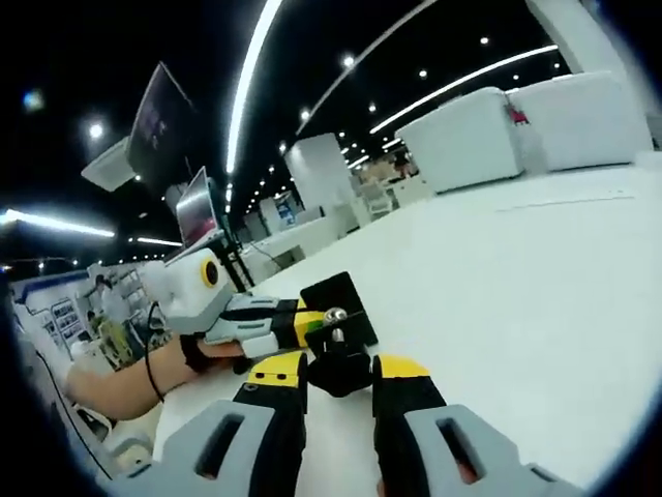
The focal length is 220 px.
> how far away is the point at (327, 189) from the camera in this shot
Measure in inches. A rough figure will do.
Around 186 inches.
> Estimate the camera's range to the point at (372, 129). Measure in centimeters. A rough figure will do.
Around 458 centimeters.
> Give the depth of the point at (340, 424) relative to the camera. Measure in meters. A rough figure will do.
Around 0.10 meters.
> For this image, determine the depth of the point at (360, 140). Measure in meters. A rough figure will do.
Around 4.80 meters.
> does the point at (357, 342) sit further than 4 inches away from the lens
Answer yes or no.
Yes.
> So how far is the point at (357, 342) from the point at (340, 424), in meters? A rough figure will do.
Around 0.07 meters.
